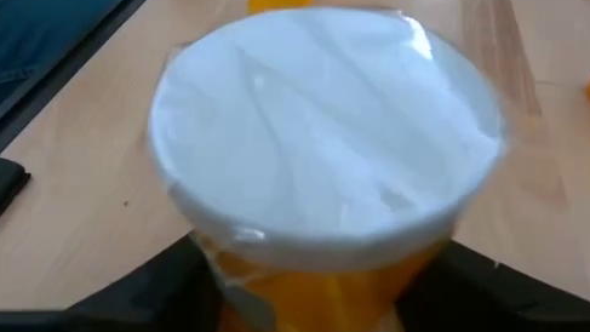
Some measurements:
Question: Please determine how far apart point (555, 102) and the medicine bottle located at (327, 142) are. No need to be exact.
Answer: 11 cm or so.

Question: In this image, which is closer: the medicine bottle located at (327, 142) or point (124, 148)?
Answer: The medicine bottle located at (327, 142) is closest.

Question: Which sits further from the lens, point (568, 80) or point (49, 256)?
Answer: point (568, 80)

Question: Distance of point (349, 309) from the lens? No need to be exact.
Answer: The camera is 7 cm from point (349, 309).

